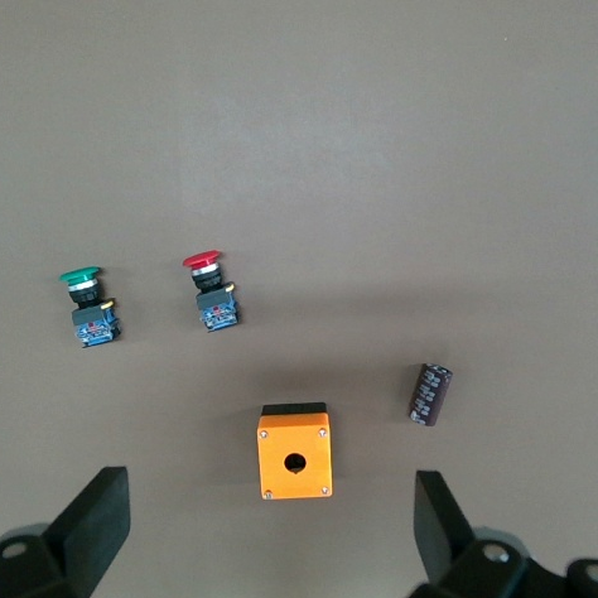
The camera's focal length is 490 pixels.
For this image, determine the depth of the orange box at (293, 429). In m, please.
0.486 m

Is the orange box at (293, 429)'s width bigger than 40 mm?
yep

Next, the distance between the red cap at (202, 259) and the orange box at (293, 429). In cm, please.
19.2 cm

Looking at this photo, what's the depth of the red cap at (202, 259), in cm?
48.3 cm

